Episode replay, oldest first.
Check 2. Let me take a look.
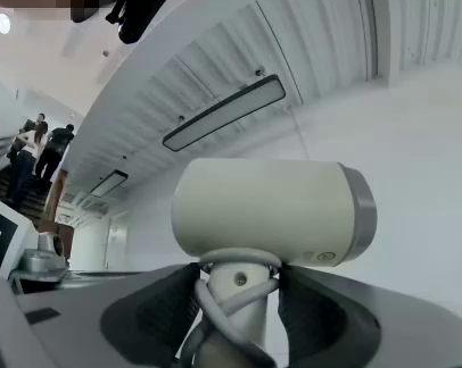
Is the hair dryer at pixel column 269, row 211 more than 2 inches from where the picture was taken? yes
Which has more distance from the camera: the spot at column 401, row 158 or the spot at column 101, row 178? the spot at column 101, row 178
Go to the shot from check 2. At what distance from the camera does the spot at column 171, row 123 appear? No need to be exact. 71 inches
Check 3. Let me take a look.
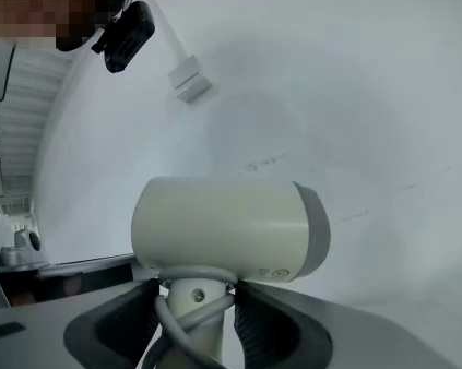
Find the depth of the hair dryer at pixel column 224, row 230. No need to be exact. 3 inches
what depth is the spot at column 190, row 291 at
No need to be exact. 3 inches
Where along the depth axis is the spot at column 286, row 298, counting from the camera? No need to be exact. 3 inches
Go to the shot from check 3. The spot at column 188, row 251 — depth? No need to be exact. 3 inches
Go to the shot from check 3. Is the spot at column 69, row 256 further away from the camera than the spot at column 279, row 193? yes
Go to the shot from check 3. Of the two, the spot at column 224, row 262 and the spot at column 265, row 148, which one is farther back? the spot at column 265, row 148
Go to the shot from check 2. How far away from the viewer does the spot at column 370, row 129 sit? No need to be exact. 44 inches
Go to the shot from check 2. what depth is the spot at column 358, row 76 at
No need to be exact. 50 inches
